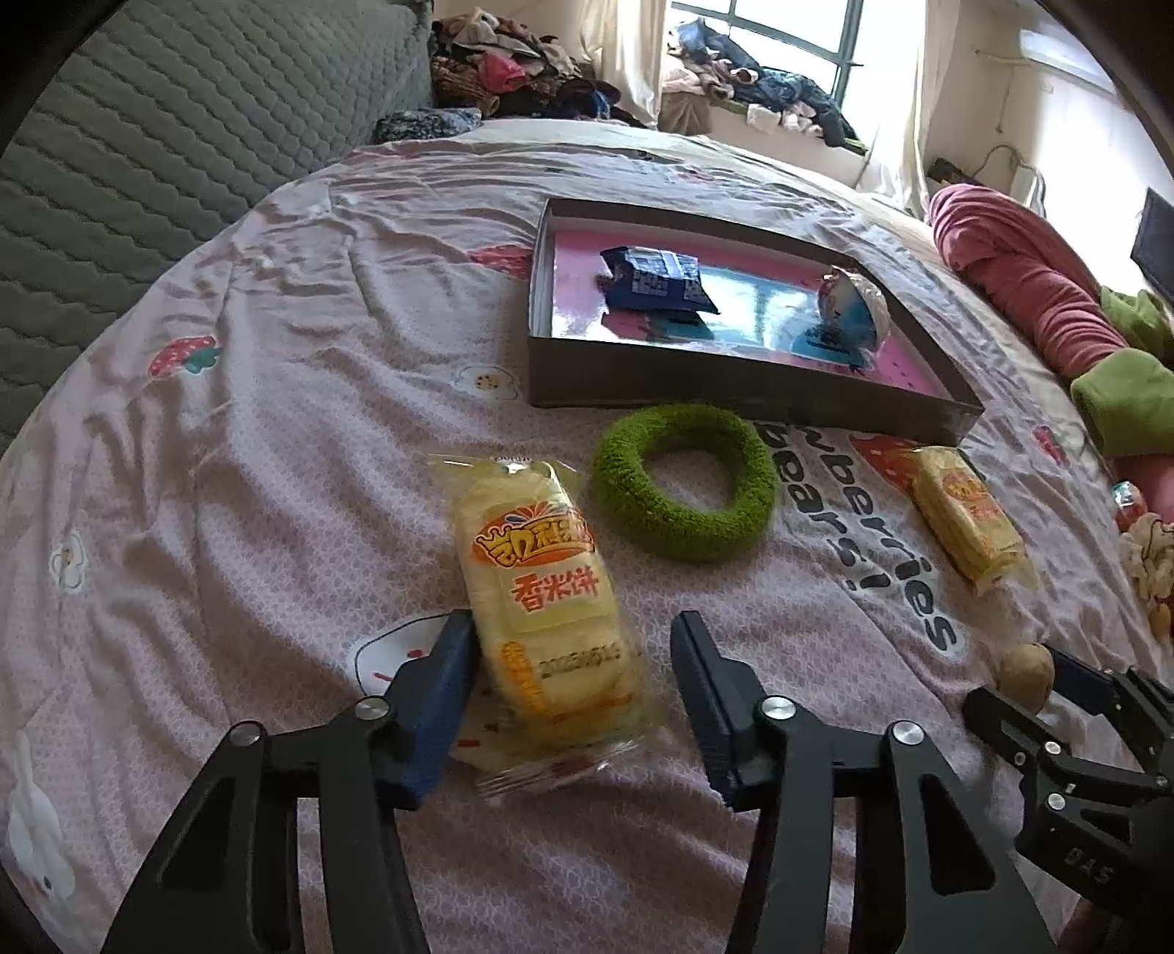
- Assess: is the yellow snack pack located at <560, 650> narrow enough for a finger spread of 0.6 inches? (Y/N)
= N
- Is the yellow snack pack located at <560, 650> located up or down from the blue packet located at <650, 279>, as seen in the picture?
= down
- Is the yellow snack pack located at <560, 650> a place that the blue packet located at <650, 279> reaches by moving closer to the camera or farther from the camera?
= closer
